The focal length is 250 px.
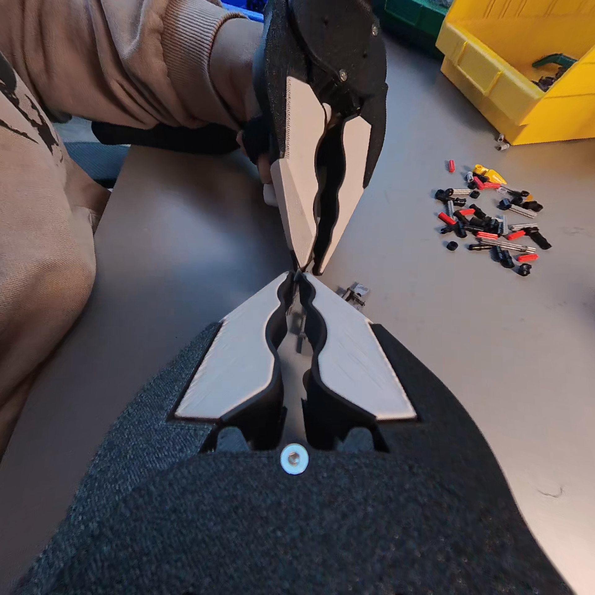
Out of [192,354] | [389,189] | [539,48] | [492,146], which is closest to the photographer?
[192,354]

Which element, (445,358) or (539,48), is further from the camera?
(539,48)

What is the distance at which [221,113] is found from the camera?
0.213m

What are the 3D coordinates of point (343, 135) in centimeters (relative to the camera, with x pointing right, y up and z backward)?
(2.8, 9.8, -15.1)

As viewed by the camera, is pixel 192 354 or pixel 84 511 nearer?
pixel 84 511

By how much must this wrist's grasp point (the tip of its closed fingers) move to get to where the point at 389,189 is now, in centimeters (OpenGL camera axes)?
(9.1, 9.3, -9.6)

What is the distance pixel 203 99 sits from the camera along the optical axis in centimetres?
21.0

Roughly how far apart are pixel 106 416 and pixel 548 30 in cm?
67.7

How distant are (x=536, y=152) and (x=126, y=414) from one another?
431 mm

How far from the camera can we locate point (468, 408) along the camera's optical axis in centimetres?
15.6

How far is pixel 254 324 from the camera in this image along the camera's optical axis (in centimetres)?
9.4

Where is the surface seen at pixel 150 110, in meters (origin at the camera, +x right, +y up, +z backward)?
(-0.138, 0.176, -0.234)

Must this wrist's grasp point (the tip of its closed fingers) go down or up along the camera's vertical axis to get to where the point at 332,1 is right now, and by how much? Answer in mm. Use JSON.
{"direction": "up", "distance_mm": 144}

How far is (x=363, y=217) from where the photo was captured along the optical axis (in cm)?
23.0

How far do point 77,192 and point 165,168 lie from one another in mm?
79

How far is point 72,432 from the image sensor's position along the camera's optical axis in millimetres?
144

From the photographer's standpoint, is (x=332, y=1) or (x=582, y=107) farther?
(x=582, y=107)

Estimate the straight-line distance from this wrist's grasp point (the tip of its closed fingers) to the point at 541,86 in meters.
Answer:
0.459

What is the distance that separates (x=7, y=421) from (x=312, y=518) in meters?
0.203

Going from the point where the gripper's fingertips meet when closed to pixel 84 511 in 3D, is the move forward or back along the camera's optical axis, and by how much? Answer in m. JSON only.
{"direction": "back", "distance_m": 0.105}

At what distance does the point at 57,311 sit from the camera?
161 mm

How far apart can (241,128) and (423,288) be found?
0.206 metres

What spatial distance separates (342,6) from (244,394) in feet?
0.663

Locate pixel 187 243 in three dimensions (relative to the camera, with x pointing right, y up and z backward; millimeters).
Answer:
(-92, 46, -210)

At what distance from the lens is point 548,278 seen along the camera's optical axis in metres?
0.203

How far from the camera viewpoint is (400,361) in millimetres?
79

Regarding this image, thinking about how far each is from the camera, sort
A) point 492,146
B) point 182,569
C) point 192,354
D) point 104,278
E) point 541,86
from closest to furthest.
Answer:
point 182,569 < point 192,354 < point 104,278 < point 492,146 < point 541,86
